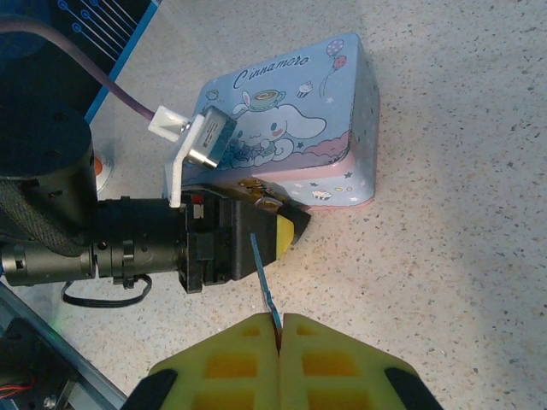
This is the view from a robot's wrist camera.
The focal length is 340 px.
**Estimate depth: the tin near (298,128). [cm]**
25.8 cm

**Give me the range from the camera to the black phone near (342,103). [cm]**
black phone not found

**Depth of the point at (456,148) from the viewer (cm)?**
26.6 cm

